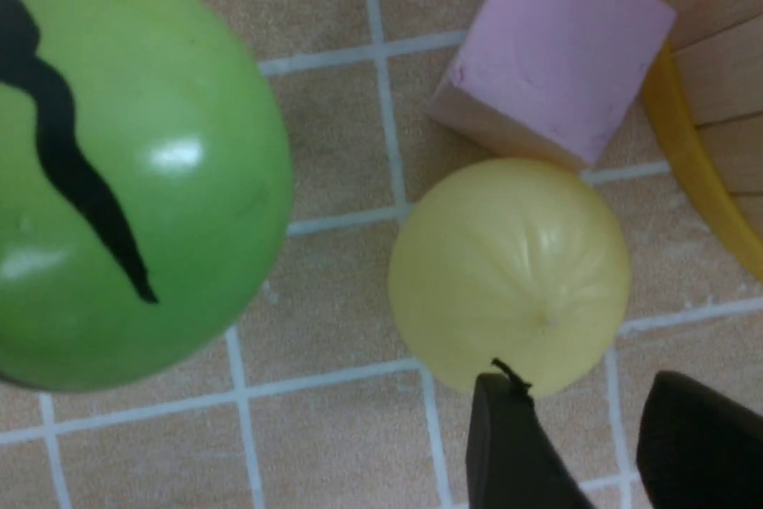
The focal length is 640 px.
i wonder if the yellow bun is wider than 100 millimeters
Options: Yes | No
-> No
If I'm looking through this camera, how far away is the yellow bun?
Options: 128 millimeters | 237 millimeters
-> 128 millimeters
